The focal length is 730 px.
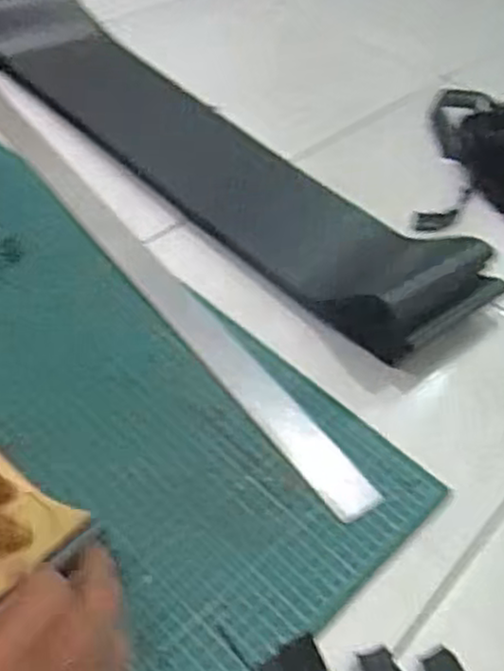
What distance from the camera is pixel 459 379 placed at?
62.3cm

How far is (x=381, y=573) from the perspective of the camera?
491 millimetres

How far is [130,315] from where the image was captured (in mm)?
642

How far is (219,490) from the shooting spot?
1.720 feet

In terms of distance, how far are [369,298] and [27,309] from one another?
11.62 inches

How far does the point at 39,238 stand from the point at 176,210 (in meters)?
0.15

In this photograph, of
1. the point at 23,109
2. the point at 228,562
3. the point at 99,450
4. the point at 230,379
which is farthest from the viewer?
the point at 23,109

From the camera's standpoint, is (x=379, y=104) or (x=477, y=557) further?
(x=379, y=104)

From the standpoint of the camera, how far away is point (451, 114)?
949mm

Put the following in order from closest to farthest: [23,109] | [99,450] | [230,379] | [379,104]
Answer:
[99,450] → [230,379] → [23,109] → [379,104]

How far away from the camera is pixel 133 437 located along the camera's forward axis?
0.55 meters

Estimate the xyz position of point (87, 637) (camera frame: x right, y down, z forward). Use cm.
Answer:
(-7.8, 14.4, 33.9)

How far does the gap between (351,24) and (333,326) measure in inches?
36.45

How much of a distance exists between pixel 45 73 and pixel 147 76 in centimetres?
12.6

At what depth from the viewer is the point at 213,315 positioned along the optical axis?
0.66 metres

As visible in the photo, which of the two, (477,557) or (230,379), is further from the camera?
(230,379)

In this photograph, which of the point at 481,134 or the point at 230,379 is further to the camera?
the point at 481,134

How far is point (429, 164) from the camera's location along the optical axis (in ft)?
2.92

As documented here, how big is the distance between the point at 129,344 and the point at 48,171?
270mm

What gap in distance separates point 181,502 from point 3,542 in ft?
0.42

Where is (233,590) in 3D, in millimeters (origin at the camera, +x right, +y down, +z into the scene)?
(-12, 165, 467)

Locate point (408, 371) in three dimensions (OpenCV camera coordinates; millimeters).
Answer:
(133, 31, 625)

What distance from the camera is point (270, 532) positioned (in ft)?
1.65
